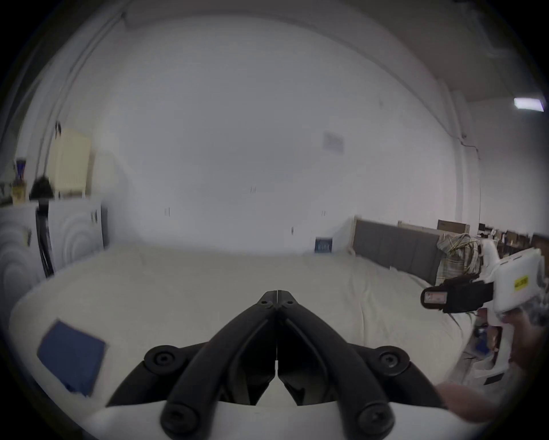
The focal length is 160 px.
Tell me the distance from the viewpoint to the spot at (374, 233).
Roughly 112.5 cm.

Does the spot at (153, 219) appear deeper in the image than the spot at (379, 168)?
No.

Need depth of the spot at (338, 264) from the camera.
Roughly 103.1 cm.

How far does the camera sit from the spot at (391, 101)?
Roughly 145.9 cm.

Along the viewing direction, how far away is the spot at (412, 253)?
Roughly 75.9 cm.

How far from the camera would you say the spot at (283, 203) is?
Roughly 126.6 cm.

